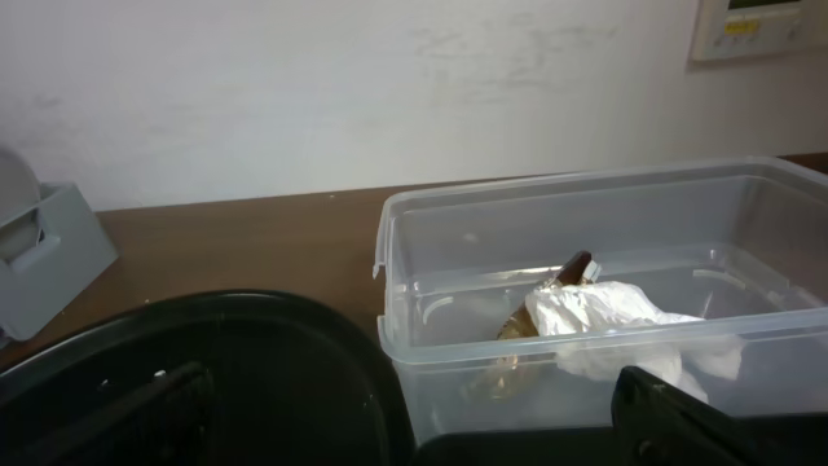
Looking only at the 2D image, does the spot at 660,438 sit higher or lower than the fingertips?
Lower.
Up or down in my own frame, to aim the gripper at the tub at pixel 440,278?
Down.
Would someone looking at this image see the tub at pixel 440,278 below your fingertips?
No.
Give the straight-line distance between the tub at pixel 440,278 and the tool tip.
About 0.307 m.
